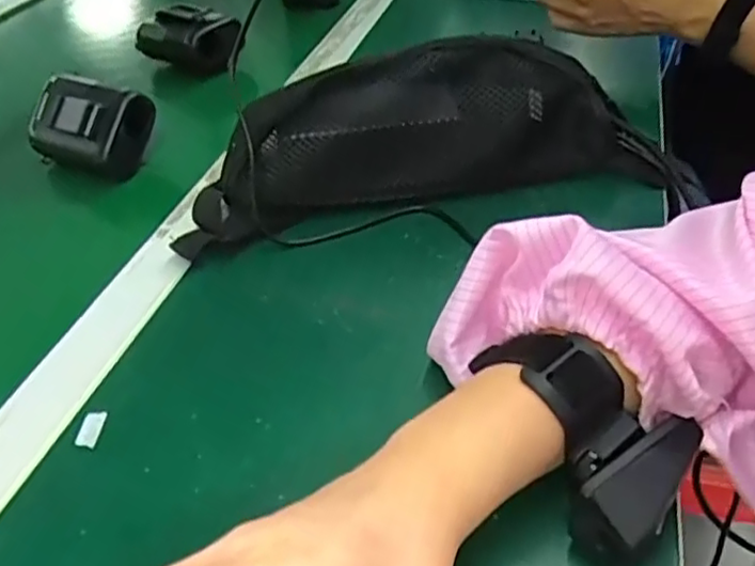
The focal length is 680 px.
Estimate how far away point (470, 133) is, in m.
0.421
